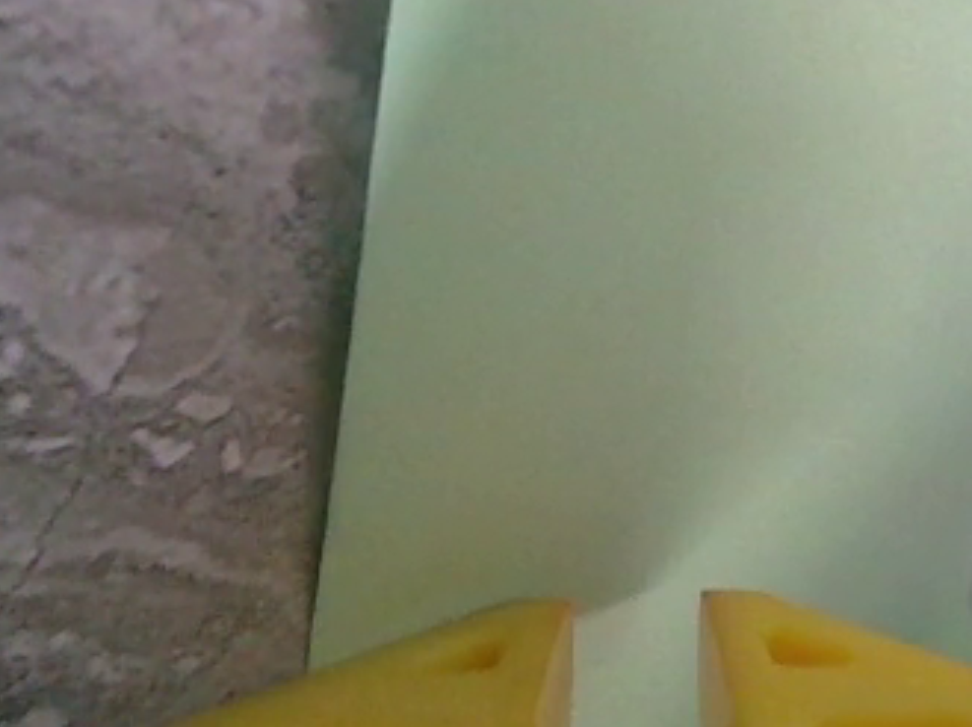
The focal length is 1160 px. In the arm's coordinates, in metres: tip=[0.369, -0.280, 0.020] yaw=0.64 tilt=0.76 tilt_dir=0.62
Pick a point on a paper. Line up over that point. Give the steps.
Paper: at (748, 166)
Spot straight below the gripper: (589, 628)
Offset right in the picture ≈ 0.015 m
Offset up in the picture ≈ 0.037 m
Picture right, in the arm's axes = (cos(yaw), sin(yaw)) = (cos(0.64), sin(0.64)) = (0.802, 0.597)
Picture up, in the arm's axes = (-sin(yaw), cos(yaw)) = (-0.597, 0.802)
Move = offset right * picture right + offset up * picture up = 0.015 * (0.802, 0.597) + 0.037 * (-0.597, 0.802) = (-0.010, 0.039) m
New position = tip + move = (0.369, -0.280) + (-0.010, 0.039) = (0.359, -0.241) m
Length of the move = sqrt((-0.010)^2 + 0.039^2) = 0.040 m
Lined up already (within 0.02 m)? 0.040 >= 0.02, so no
